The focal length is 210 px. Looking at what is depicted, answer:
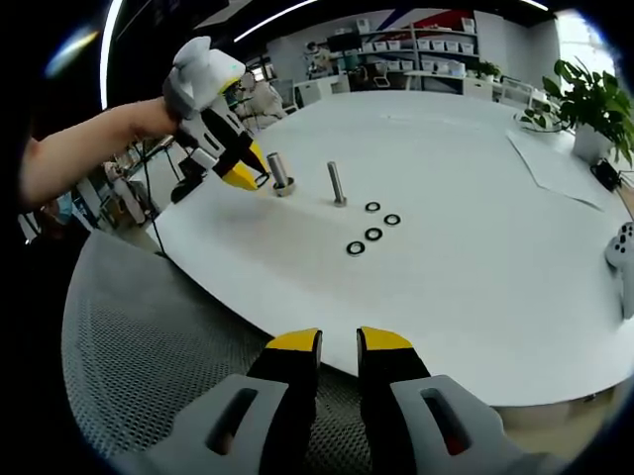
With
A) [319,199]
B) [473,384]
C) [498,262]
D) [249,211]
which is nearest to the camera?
[473,384]

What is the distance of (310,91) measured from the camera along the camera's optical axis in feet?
9.196

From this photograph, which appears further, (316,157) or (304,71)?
(304,71)

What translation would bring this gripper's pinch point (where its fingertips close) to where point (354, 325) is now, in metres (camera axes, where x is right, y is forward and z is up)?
(0.010, 0.035, -0.018)

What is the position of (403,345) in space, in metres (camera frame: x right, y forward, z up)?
(0.037, 0.087, -0.053)

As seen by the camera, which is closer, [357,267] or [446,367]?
[446,367]

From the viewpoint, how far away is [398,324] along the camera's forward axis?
0.505 feet

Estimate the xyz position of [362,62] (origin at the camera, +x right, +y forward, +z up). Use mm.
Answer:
(656, 2964, 3388)

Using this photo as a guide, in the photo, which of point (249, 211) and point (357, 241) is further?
point (249, 211)

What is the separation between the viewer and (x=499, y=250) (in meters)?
0.168

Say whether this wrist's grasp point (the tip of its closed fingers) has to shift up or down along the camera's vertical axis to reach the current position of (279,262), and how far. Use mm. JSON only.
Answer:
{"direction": "up", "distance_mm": 27}

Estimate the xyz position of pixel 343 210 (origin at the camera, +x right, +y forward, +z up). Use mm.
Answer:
(19, 267, 35)

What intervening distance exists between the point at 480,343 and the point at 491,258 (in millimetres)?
91

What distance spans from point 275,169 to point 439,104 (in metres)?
0.699

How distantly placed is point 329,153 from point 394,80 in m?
3.856

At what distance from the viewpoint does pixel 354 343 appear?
0.151 metres

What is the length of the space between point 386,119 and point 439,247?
0.468m

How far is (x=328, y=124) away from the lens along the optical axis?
1.850 ft

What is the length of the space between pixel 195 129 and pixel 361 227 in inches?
8.67

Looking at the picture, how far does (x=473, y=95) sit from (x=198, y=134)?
305.7 cm

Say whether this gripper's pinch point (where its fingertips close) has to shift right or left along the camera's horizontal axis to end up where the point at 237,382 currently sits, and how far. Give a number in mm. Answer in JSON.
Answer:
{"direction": "left", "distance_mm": 44}

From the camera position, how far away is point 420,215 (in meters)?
0.230

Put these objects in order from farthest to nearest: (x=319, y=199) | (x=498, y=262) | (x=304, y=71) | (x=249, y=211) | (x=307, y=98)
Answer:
(x=304, y=71) > (x=307, y=98) > (x=249, y=211) > (x=319, y=199) > (x=498, y=262)

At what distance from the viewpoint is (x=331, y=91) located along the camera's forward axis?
303.2cm

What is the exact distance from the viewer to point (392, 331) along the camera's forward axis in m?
0.152

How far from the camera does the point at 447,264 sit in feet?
0.586

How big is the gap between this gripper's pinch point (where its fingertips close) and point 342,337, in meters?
0.040
